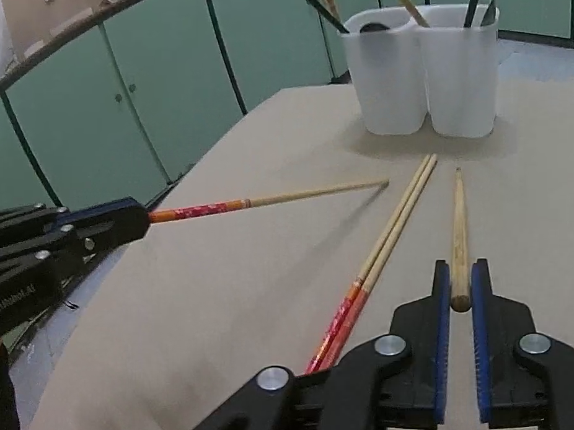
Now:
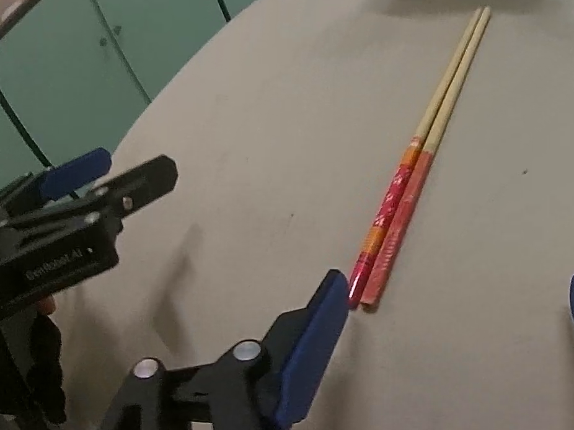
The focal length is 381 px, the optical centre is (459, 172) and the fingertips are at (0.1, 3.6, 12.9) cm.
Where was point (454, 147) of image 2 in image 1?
[386, 286]
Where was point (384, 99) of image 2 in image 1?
[342, 239]
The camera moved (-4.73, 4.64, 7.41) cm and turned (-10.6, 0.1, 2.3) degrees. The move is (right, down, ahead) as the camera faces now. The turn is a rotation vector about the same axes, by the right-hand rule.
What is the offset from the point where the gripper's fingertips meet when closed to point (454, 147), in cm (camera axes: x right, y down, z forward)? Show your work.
Same point in image 1: (386, 286)
Lens distortion: too large to triangulate
Depth ≈ 18.7 cm
Right of the camera = (x - centre x) × depth / focal length = (454 - 459) × 18.7 / 381 = -0.2 cm
Down from the camera = (y - centre y) × depth / focal length = (147 - 172) × 18.7 / 381 = -1.2 cm
Offset = (right, down, depth) - fingertips = (-0.2, -1.2, 18.7) - (0.1, 3.6, 12.9) = (-0.3, -4.8, 5.8) cm
Is that point where the fingertips would close? no
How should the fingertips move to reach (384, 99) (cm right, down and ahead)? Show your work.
Same point in image 1: (342, 239)
Lens distortion: too large to triangulate
Depth ≈ 22.0 cm
Right of the camera ≈ -4.5 cm
Down from the camera ≈ -4.3 cm
Offset = (right, down, depth) - fingertips = (-4.5, -4.3, 22.0) - (0.1, 3.6, 12.9) = (-4.6, -7.9, 9.1) cm
Is that point where the fingertips would close? no
